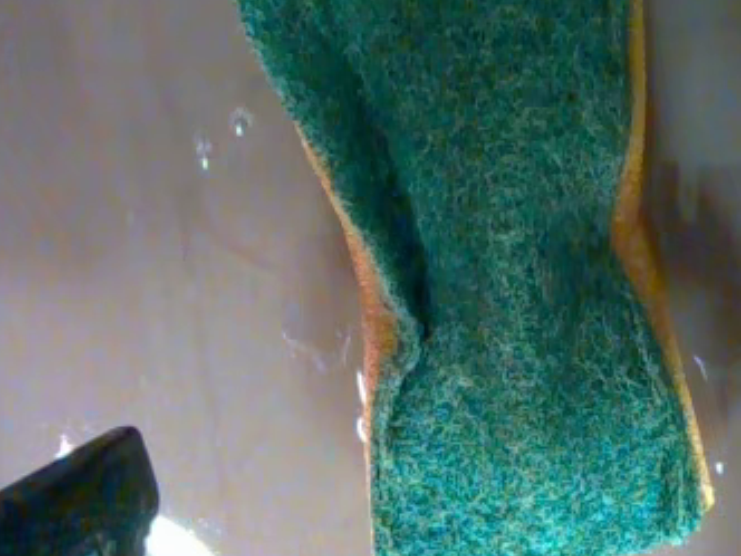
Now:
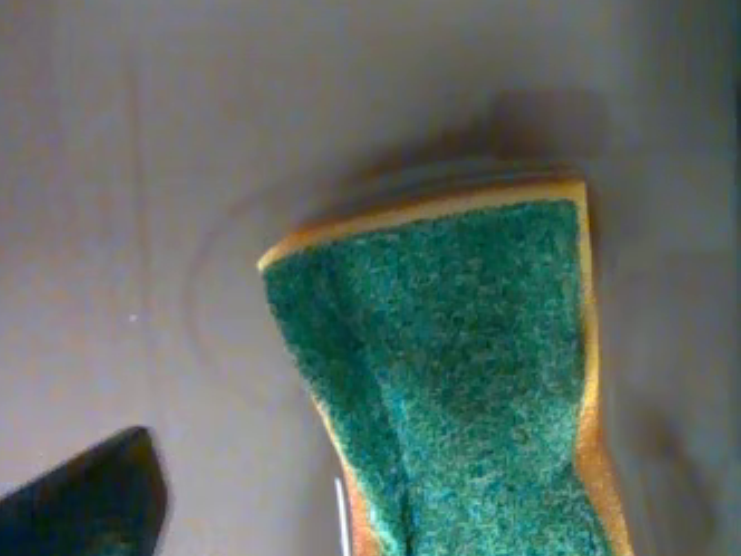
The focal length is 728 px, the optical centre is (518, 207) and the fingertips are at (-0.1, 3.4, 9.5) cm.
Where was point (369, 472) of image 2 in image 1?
[378, 235]
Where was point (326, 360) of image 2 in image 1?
[320, 98]
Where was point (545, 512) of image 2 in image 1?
[581, 286]
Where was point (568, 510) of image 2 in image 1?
[605, 287]
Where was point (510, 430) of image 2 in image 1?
[543, 180]
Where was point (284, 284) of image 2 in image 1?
out of view
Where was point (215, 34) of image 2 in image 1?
out of view
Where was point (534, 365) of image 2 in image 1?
[573, 100]
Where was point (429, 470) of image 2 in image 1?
[446, 233]
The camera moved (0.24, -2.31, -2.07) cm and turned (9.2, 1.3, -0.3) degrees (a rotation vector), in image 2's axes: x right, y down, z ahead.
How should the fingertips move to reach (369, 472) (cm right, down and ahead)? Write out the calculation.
In image 1: (378, 235)
Lens distortion: small
Corrected for the turn = (378, 235) rotated by (-9.2, -1.3, 0.3) degrees = (357, 353)
Parallax in y = 353 - 472 = -119 px
Pixels from centre = 353 - 207 = 146 px
Depth = (focal length · move down - pixels from centre · move ahead) / parallax = (728 · (-2.31) - 146 · (-2.07)) / (-119) = (-1681.68 - (-302.22)) / (-119) = -1379.46 / (-119) = 11.6 cm
Right of the camera = (x - centre x) · depth / focal length = (369 - 518) · 11.6 / 728 = -2.4 cm
Down from the camera = (y - centre y) · depth / focal length = (472 - 207) · 11.6 / 728 = 4.2 cm
Offset = (right, down, depth) - fingertips = (-2.4, 4.2, 11.6) - (-0.1, 3.4, 9.5) = (-2.3, 0.8, 2.1) cm
If I closed now, would that point be between the fingertips? maybe
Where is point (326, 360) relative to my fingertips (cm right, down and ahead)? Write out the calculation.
In image 1: (320, 98)
Lens distortion: small
Corrected for the turn = (320, 98) rotated by (-9.2, -1.3, 0.3) degrees = (305, 214)
Parallax in y = 214 - 360 = -146 px
Pixels from centre = 214 - 207 = 7 px
Depth = (focal length · move down - pixels from centre · move ahead) / parallax = (728 · (-2.31) - 7 · (-2.07)) / (-146) = (-1681.68 - (-14.49)) / (-146) = -1667.19 / (-146) = 11.4 cm
Right of the camera = (x - centre x) · depth / focal length = (326 - 518) · 11.4 / 728 = -3.0 cm
Down from the camera = (y - centre y) · depth / focal length = (360 - 207) · 11.4 / 728 = 2.4 cm
Offset = (right, down, depth) - fingertips = (-3.0, 2.4, 11.4) - (-0.1, 3.4, 9.5) = (-2.9, -1.0, 1.9) cm
If I closed now, would that point be between the fingertips? no
